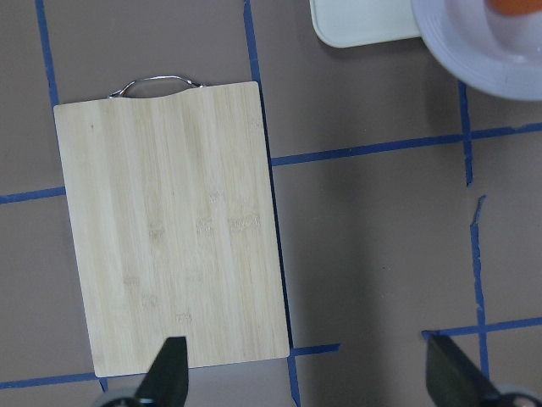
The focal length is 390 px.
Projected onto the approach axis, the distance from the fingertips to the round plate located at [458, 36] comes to 21.0 centimeters.
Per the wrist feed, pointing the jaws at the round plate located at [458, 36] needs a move up.
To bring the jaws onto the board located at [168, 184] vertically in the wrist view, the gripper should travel 4.7 centimeters up.
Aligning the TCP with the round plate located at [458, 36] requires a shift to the right.
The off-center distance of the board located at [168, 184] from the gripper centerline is 14.0 centimeters left.
